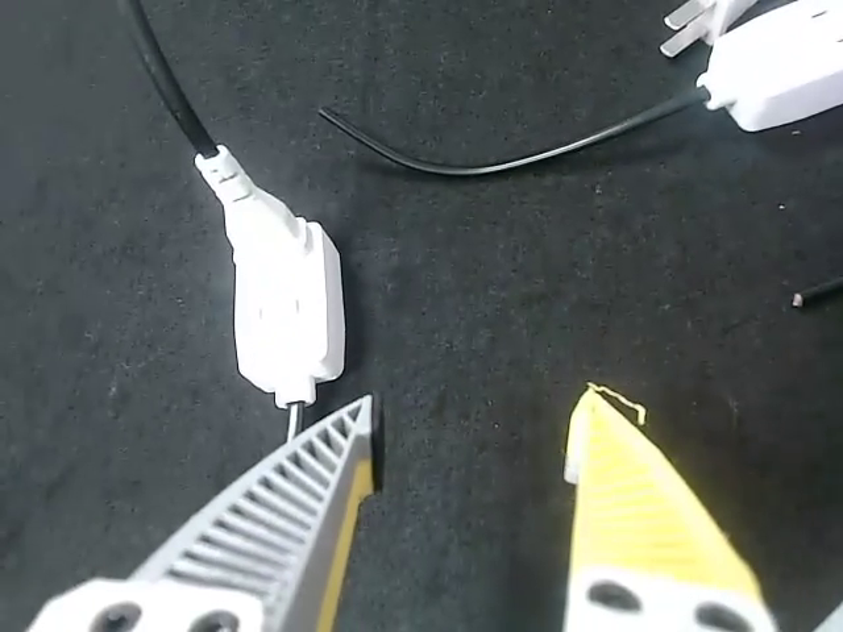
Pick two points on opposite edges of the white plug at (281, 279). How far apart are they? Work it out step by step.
Real span ≈ 6.2 cm
Opposite edges: (262, 190), (308, 403)
Span in pixels = sqrt((308 - 262)^2 + (403 - 190)^2) = 218 px
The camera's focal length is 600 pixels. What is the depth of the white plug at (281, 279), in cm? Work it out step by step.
Distance from the camera = focal length * real span / span in pixels = 600 * 6.2 / 218 = 17.1 cm
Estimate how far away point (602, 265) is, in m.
0.177
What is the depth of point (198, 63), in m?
0.255
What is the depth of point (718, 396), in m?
0.156
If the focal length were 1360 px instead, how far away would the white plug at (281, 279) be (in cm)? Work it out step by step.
Distance from the camera = focal length * real span / span in pixels = 1360 * 6.2 / 218 = 38.7 cm
